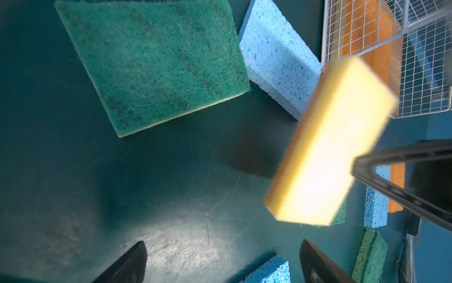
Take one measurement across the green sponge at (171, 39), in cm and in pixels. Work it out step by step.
Real span ≈ 10.9 cm
Edge pixels: (86, 70), (232, 18)
Span in the image = √((232 − 86)² + (70 − 18)²) = 155 px
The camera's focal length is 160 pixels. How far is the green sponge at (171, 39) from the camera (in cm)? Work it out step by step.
Distance from the camera = focal length × real span / span in the image = 160 × 10.9 / 155 = 11.3 cm
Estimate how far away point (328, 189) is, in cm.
12.0
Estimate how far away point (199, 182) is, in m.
0.142
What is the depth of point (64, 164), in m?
0.099
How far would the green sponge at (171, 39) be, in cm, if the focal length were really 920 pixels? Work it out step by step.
Distance from the camera = focal length × real span / span in the image = 920 × 10.9 / 155 = 64.7 cm
